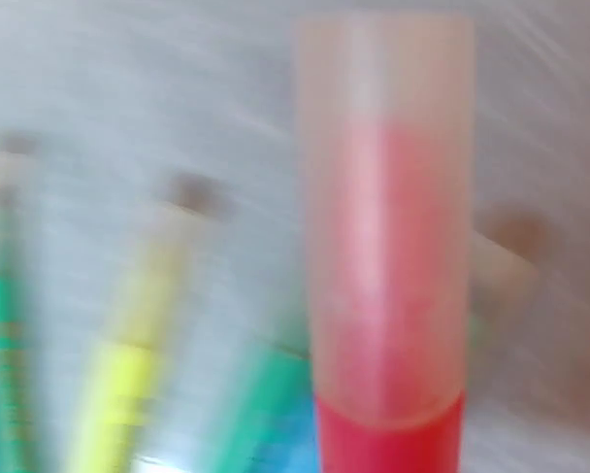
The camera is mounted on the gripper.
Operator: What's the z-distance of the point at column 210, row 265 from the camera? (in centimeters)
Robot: 16.4
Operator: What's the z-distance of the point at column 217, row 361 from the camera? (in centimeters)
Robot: 16.4
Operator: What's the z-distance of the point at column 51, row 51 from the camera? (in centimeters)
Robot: 18.3
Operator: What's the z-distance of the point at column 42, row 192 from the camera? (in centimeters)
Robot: 18.2
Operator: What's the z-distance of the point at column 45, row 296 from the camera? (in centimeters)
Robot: 18.2
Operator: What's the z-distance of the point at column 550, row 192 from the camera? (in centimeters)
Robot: 13.9
